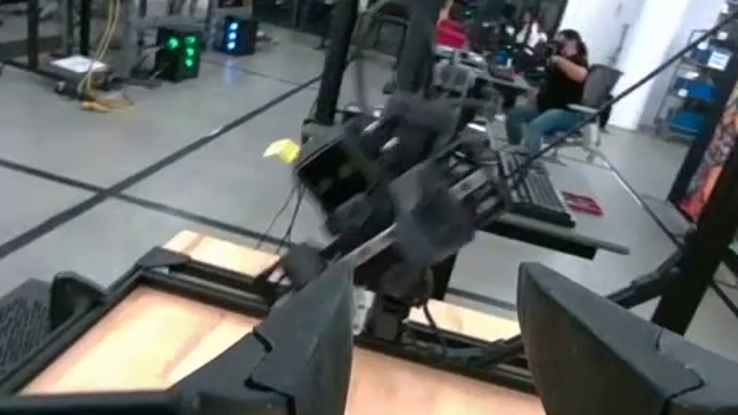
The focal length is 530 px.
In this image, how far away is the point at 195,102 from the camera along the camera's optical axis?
4.535 meters

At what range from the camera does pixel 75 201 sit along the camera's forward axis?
104.29 inches

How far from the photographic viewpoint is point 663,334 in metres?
0.072

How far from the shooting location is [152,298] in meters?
0.757

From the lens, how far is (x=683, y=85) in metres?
5.229

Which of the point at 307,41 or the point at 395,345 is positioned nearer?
the point at 395,345

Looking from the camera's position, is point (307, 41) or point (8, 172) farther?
point (307, 41)

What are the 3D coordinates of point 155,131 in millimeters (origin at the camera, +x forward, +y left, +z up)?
(3742, 1494, 536)

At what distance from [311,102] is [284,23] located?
0.877m

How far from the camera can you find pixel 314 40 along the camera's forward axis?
5.492 meters

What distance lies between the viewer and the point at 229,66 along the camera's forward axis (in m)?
5.731

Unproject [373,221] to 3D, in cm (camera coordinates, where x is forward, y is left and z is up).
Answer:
(36.4, -0.3, -0.9)

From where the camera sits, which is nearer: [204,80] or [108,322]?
[108,322]

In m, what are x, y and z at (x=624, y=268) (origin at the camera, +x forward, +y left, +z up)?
(3.322, -1.631, -0.390)

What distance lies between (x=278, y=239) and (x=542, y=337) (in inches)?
108.01

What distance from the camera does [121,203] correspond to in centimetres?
274.5

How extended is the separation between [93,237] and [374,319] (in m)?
2.068

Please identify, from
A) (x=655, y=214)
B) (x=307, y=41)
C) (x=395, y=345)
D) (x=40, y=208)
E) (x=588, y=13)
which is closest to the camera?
(x=395, y=345)

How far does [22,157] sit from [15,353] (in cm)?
240.6

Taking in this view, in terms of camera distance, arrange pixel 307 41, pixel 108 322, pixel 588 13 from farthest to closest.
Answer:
pixel 307 41 > pixel 588 13 > pixel 108 322

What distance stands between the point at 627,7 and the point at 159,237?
4.508 metres

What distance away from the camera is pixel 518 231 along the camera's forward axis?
3.905 ft

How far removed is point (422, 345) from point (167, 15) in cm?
502.8
